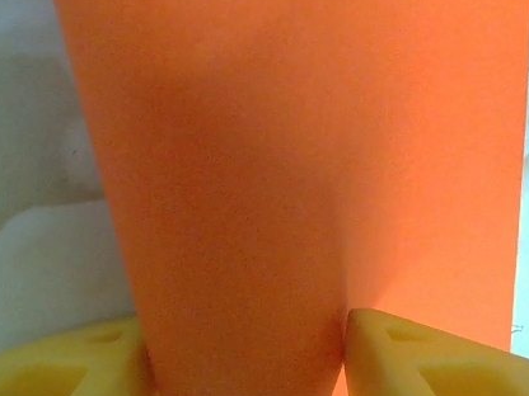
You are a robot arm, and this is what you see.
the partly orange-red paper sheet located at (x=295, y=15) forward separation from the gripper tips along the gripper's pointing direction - 0.008 m.
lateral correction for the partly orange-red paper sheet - Right by 0.006 m.
